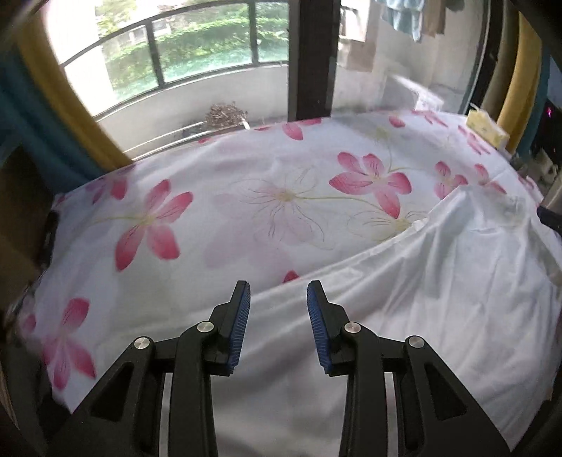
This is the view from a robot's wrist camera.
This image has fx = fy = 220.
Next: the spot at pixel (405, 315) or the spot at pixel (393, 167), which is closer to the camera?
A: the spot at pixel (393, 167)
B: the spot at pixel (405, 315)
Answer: B
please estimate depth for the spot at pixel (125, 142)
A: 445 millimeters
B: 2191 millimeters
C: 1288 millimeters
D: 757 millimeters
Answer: C
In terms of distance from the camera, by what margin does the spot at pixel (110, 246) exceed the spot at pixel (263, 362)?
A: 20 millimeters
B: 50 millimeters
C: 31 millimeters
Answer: B
